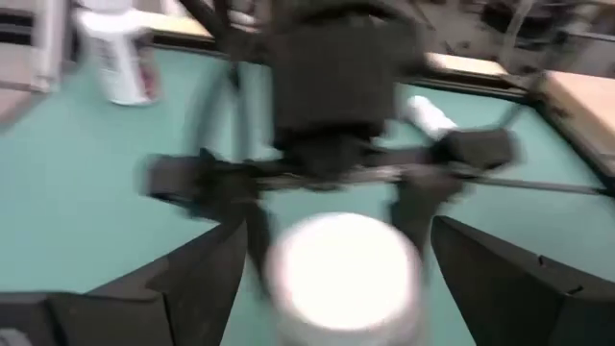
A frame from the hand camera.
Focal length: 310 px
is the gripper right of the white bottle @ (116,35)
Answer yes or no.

yes

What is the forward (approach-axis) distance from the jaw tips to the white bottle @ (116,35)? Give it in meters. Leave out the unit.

0.259

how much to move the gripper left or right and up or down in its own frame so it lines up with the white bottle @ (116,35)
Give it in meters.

left 0.212, up 0.080

